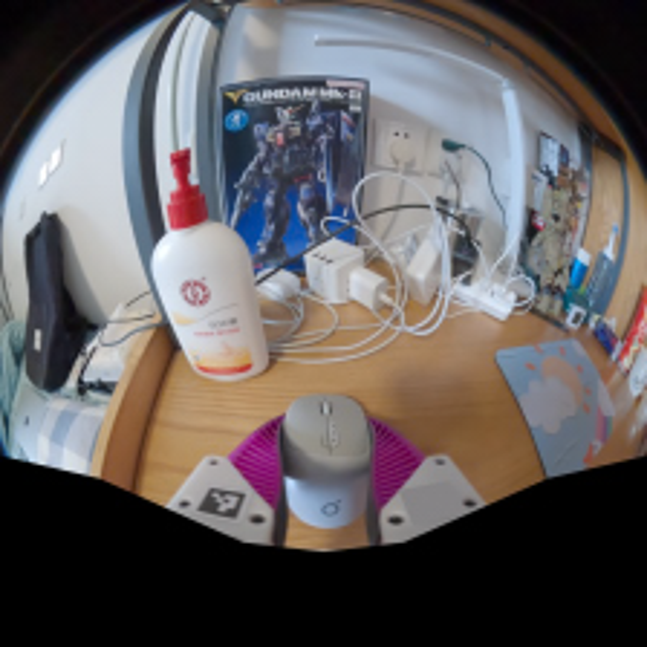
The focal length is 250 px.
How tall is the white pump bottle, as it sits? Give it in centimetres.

18

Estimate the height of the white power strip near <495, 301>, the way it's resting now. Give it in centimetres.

4

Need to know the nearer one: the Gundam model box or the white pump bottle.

white pump bottle

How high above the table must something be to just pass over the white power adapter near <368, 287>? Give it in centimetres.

5

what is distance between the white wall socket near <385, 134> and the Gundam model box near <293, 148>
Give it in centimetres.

16

